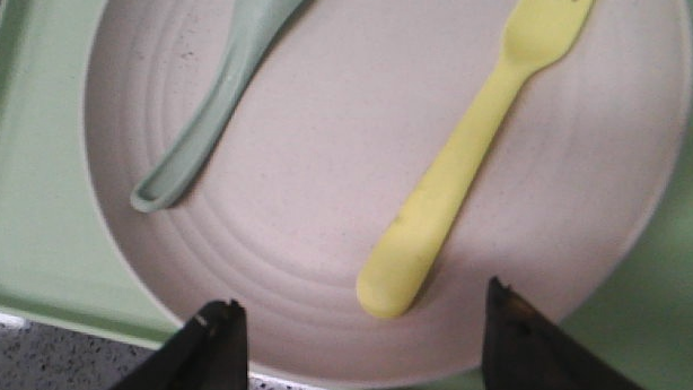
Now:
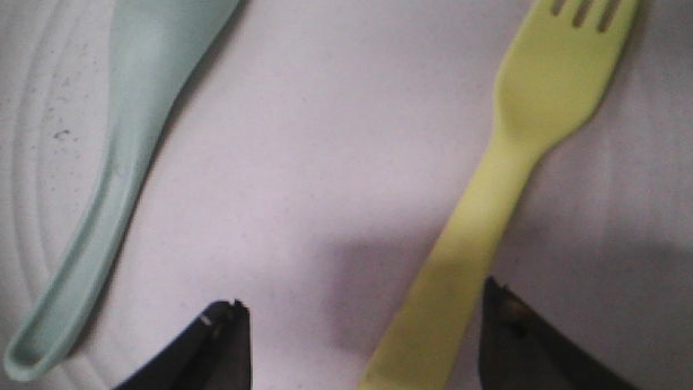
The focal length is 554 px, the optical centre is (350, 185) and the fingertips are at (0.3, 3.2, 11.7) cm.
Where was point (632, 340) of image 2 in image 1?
[584, 203]
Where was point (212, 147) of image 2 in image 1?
[297, 68]
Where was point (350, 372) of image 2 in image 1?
[382, 224]
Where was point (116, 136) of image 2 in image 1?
[231, 54]
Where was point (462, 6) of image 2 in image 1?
out of view
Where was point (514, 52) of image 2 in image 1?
[516, 12]
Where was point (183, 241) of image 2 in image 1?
[269, 130]
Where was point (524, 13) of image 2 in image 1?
out of view
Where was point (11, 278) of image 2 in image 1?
[138, 147]
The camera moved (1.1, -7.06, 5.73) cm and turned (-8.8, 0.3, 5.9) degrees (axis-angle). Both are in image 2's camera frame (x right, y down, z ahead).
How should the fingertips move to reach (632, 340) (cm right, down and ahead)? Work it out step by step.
Match in image 1: (584, 203)
Lens distortion: small
Without the rotation = (584, 203) rotated by (8.8, -0.3, -5.9) degrees = (579, 93)
Disparity in y = 93 - 340 = -247 px
Pixels from centre = 93 - 185 = -92 px
Depth = (focal length × move down - pixels from centre × move ahead) / disparity = (554 × (-7.06) - (-92) × 5.73) / (-247) = (-3911.24 - (-527.16)) / (-247) = -3384.08 / (-247) = 13.7 cm
Right of the camera = (x - centre x) × depth / focal length = (632 - 350) × 13.7 / 554 = 7.0 cm
Down from the camera = (y - centre y) × depth / focal length = (340 - 185) × 13.7 / 554 = 3.8 cm
From the fingertips = (right, down, depth) - fingertips = (7.0, 3.8, 13.7) - (0.3, 3.2, 11.7) = (6.7, 0.6, 2.0) cm
Would the fingertips close on that exact spot? no
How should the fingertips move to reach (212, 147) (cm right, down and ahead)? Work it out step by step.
Match in image 1: (297, 68)
Lens distortion: small
Without the rotation = (297, 68) rotated by (8.8, -0.3, -5.9) degrees = (275, -18)
Disparity in y = -18 - 147 = -165 px
Pixels from centre = -18 - 185 = -203 px
Depth = (focal length × move down - pixels from centre × move ahead) / disparity = (554 × (-7.06) - (-203) × 5.73) / (-165) = (-3911.24 - (-1163.19)) / (-165) = -2748.05 / (-165) = 16.7 cm
Right of the camera = (x - centre x) × depth / focal length = (212 - 350) × 16.7 / 554 = -4.2 cm
Down from the camera = (y - centre y) × depth / focal length = (147 - 185) × 16.7 / 554 = -1.1 cm
From the fingertips = (right, down, depth) - fingertips = (-4.2, -1.1, 16.7) - (0.3, 3.2, 11.7) = (-4.5, -4.3, 5.0) cm
Would the fingertips close on that exact spot? no
